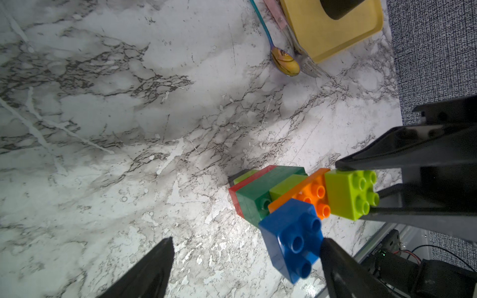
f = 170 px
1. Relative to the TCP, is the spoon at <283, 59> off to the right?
Yep
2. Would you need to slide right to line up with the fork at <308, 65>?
Yep
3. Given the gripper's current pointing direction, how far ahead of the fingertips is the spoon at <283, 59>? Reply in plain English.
22.0 centimetres ahead.
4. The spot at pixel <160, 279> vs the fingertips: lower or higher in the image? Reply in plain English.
The spot at pixel <160, 279> is lower in the image.
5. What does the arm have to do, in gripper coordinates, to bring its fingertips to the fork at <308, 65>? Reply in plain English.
Go 10.8 centimetres to the right, 8.3 centimetres up and 24.6 centimetres forward.
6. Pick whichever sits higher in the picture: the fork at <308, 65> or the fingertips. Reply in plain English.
The fork at <308, 65> is higher in the picture.
